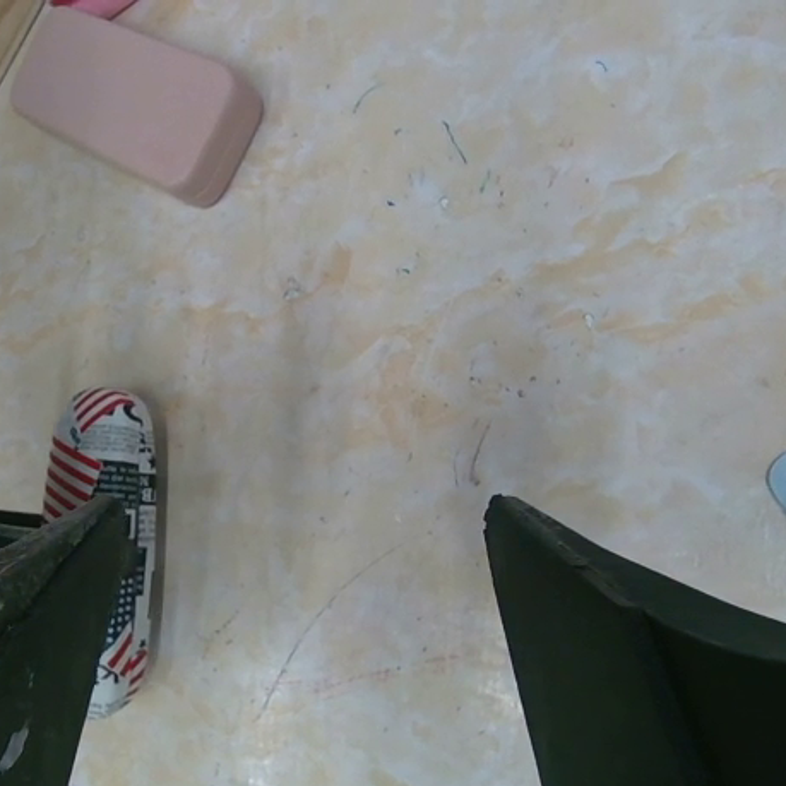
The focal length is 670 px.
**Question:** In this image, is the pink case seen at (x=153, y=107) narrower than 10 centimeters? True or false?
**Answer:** true

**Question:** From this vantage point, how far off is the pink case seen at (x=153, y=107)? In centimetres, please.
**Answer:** 34.6

